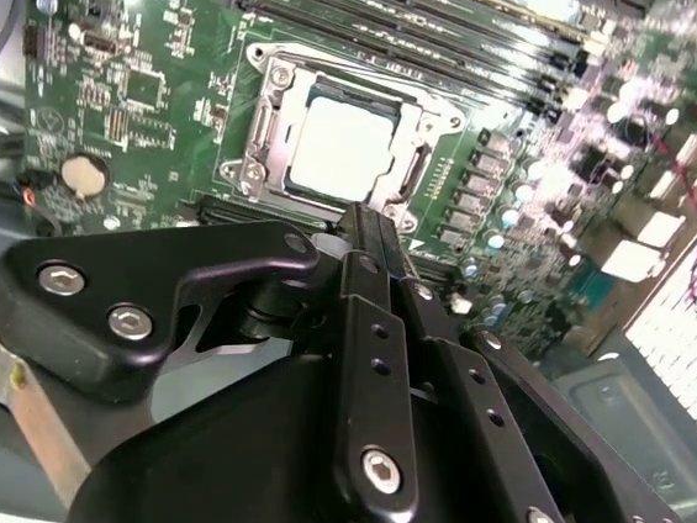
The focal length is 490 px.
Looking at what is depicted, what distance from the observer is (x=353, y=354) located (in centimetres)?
8.1

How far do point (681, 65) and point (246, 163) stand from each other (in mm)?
200

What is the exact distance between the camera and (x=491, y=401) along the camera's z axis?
8.8 centimetres

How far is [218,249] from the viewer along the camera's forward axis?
9.5 centimetres

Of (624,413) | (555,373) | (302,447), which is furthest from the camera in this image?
(555,373)

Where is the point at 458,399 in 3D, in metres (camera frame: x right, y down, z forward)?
(0.019, 0.024, 0.086)

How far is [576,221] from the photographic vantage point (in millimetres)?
258

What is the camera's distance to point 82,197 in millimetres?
233

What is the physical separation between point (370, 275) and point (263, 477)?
6.0 centimetres

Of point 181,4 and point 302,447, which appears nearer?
point 302,447

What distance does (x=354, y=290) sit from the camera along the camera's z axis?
0.104 m

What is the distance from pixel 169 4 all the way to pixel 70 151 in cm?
8.5

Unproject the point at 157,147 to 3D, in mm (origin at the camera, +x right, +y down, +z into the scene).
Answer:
(-91, -54, 229)

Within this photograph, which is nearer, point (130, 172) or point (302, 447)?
point (302, 447)

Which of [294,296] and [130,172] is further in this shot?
[130,172]

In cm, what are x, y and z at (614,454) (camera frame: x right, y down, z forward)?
(5.1, 3.7, 9.5)

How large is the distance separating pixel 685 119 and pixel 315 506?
250 millimetres

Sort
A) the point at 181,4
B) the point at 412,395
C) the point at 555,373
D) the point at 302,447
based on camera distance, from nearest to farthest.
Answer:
1. the point at 302,447
2. the point at 412,395
3. the point at 181,4
4. the point at 555,373

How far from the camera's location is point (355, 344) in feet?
0.276

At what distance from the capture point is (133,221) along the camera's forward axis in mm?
248

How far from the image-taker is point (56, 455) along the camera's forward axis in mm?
66

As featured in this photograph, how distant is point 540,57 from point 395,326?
17.0cm
